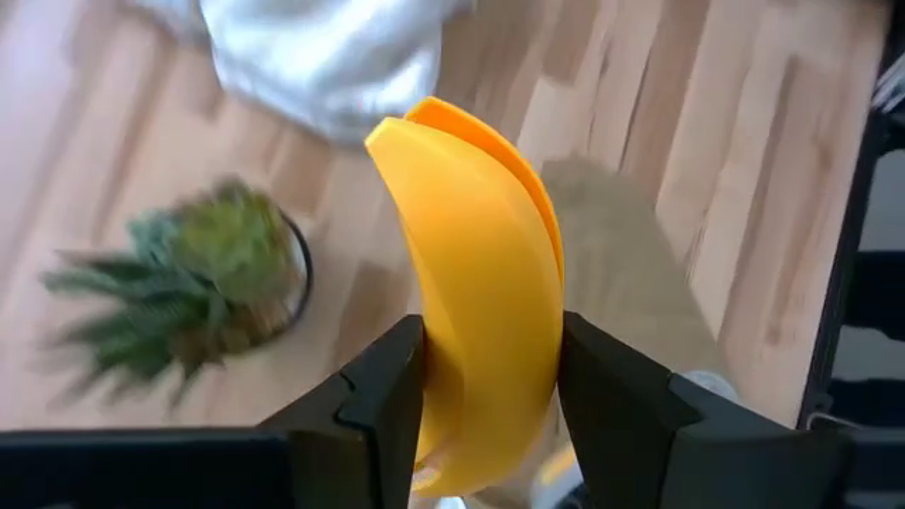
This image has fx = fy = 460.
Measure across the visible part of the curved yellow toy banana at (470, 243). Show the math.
Real span ≈ 8.7 cm
Edge pixels: (451, 106), (503, 477)
Apparent span = sqrt((503 - 451)^2 + (477 - 106)^2) = 375 px
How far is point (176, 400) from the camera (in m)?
0.315
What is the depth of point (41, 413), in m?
0.311
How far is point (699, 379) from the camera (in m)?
0.318
